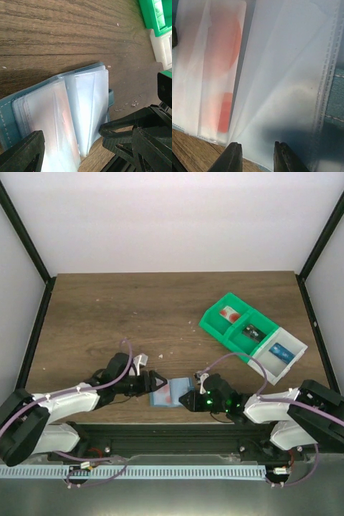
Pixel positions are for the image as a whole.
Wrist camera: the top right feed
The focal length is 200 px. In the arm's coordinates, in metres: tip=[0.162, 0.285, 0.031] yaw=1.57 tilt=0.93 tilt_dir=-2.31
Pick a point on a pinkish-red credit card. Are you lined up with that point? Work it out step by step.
Pinkish-red credit card: at (223, 47)
Where the gripper would land if lowered vertically: (266, 152)
Error right in the image: about -0.031 m
Error up in the image: about 0.061 m
Image right, in the arm's axes = (cos(yaw), sin(yaw)) = (cos(1.57), sin(1.57)) = (0.001, 1.000)
Image up, in the arm's axes = (-sin(yaw), cos(yaw)) = (-1.000, 0.001)
Move = error right * image right + error up * image up = -0.031 * (0.001, 1.000) + 0.061 * (-1.000, 0.001) = (-0.061, -0.031) m
Target = tip + move = (0.162, 0.285) + (-0.061, -0.031) = (0.101, 0.254) m
Distance to move = sqrt((-0.061)^2 + (-0.031)^2) = 0.068 m
Lined up (within 0.02 m)? 0.068 >= 0.02, so no
